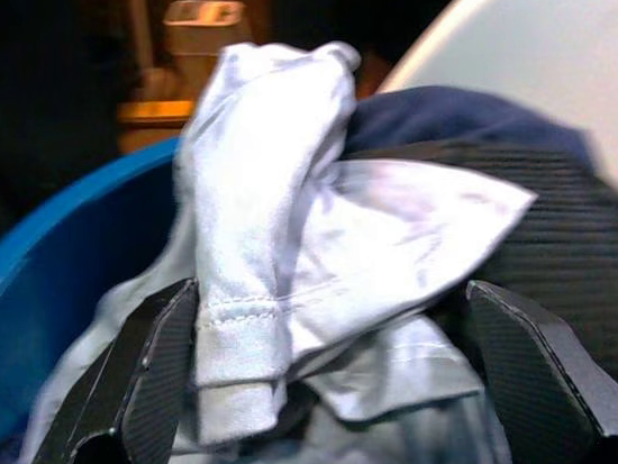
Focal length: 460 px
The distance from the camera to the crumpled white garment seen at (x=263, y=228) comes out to 11.6 centimetres.
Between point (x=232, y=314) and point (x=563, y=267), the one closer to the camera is point (x=232, y=314).
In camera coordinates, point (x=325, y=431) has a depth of 13.1 centimetres.
